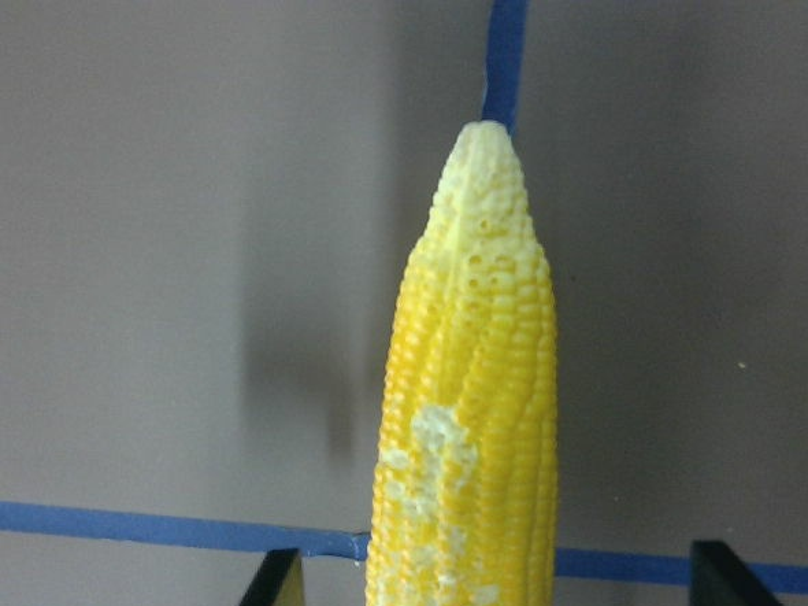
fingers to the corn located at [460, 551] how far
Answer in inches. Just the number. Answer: 0.4
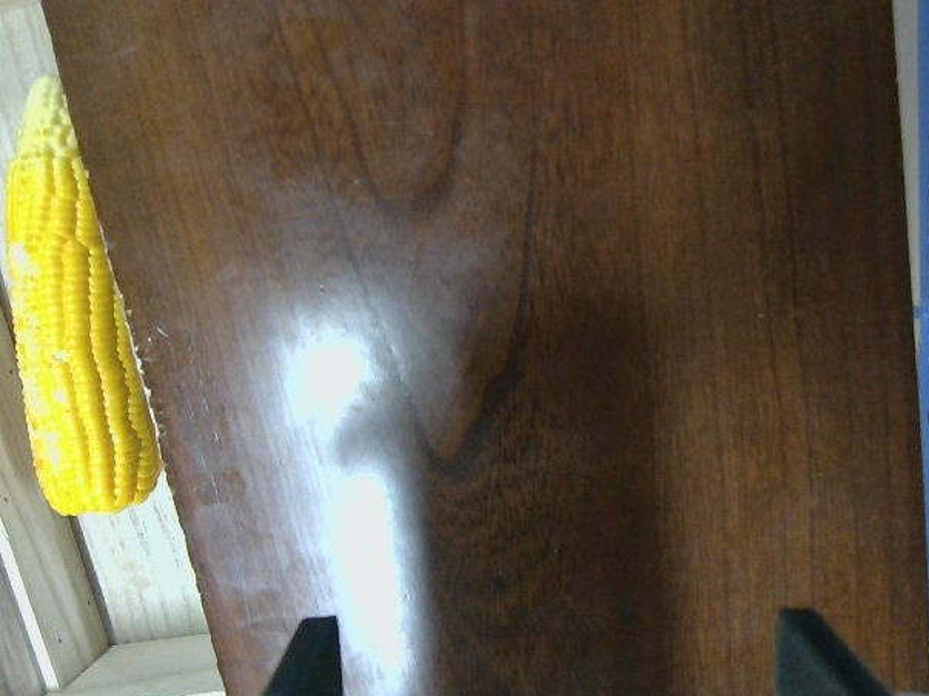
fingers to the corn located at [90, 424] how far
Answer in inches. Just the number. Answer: 9.0
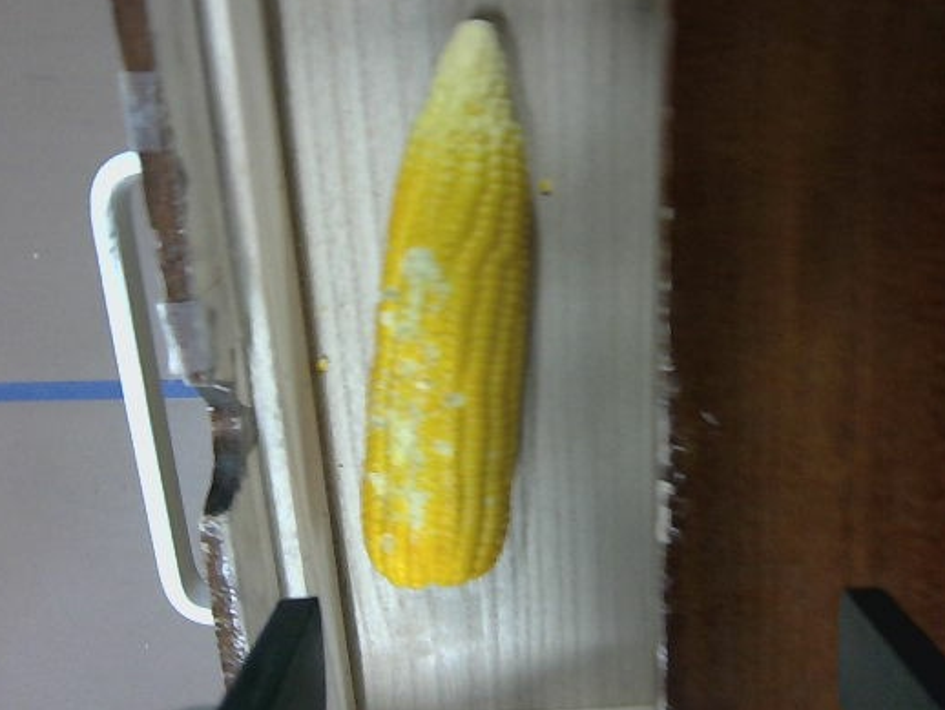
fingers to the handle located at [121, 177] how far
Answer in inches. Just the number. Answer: 7.9
